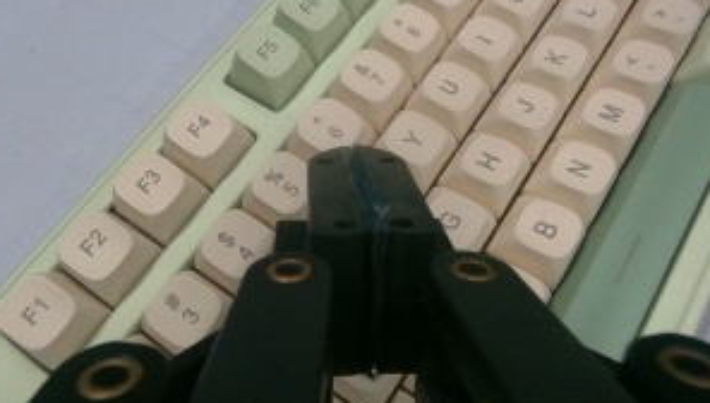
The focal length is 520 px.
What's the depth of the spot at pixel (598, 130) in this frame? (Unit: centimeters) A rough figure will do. About 13 cm.
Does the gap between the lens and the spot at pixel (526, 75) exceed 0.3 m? no
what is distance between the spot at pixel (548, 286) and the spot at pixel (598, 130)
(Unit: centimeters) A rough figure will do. 4 cm or so.
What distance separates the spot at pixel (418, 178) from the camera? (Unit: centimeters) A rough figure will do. It's roughly 13 cm from the lens.
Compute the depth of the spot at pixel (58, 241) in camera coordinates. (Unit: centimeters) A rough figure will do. Roughly 12 cm.
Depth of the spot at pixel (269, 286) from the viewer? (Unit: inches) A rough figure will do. It's about 3 in away.
